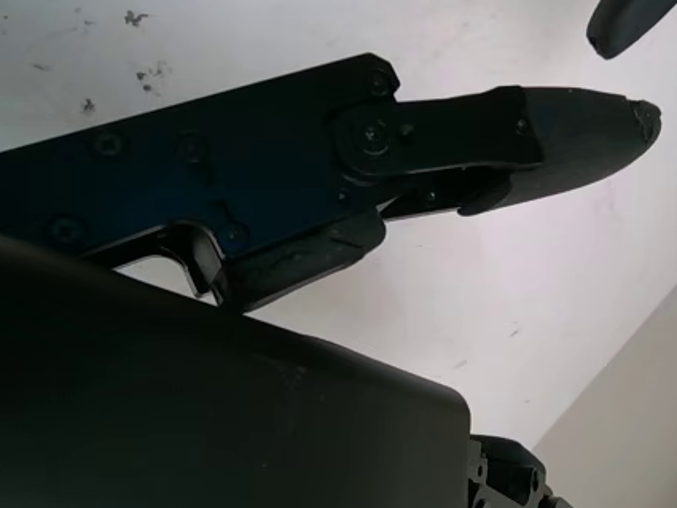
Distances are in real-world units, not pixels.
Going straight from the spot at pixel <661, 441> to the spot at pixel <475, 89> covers 0.432 m.
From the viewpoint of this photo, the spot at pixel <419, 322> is 0.361 m away.
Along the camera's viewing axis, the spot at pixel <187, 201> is 0.080 m out.
